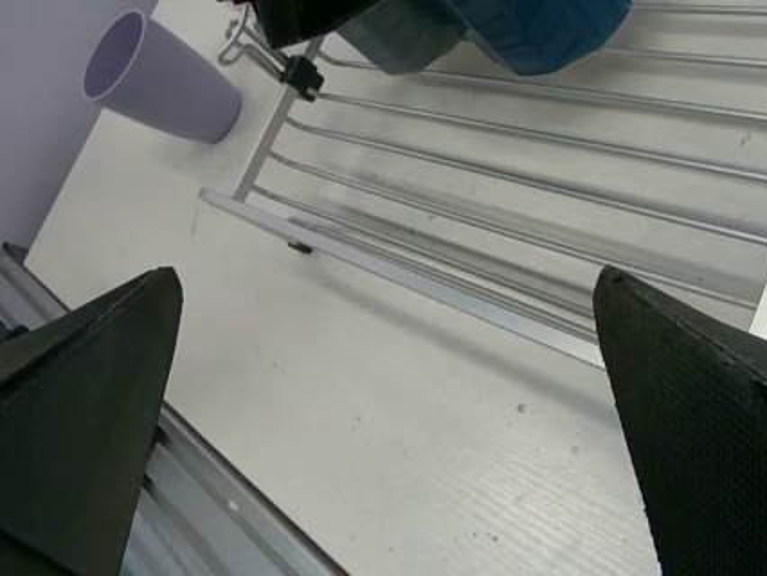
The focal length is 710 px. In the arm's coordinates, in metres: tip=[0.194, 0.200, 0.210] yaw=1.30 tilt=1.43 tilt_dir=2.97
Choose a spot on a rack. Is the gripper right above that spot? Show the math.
Rack: pixel (479, 186)
Spot straight below the gripper: (692, 421)
Gap right in the picture ≈ -0.089 m
Gap up in the picture ≈ 0.139 m
Picture right, in the arm's axes = (cos(yaw), sin(yaw)) = (cos(1.30), sin(1.30)) = (0.267, 0.964)
Picture up, in the arm's axes = (-sin(yaw), cos(yaw)) = (-0.964, 0.267)
Move = gap right × picture right + gap up × picture up = -0.089 × (0.267, 0.964) + 0.139 × (-0.964, 0.267) = (-0.158, -0.049) m
Target = tip + move = (0.194, 0.200) + (-0.158, -0.049) = (0.036, 0.151) m
Distance to move = √((-0.158)² + (-0.049)²) = 0.165 m
Lined up (within 0.02 m)? 0.165 ≥ 0.02, so no
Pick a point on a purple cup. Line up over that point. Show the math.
Purple cup: pixel (148, 78)
Spot straight below the gripper: (692, 421)
Gap right in the picture ≈ -0.302 m
Gap up in the picture ≈ 0.264 m
Picture right, in the arm's axes = (cos(yaw), sin(yaw)) = (cos(1.30), sin(1.30)) = (0.267, 0.964)
Picture up, in the arm's axes = (-sin(yaw), cos(yaw)) = (-0.964, 0.267)
Move = gap right × picture right + gap up × picture up = -0.302 × (0.267, 0.964) + 0.264 × (-0.964, 0.267) = (-0.335, -0.221) m
Target = tip + move = (0.194, 0.200) + (-0.335, -0.221) = (-0.141, -0.021) m
Distance to move = √((-0.335)² + (-0.221)²) = 0.401 m
Lined up before moving (within 0.02 m)? 0.401 ≥ 0.02, so no
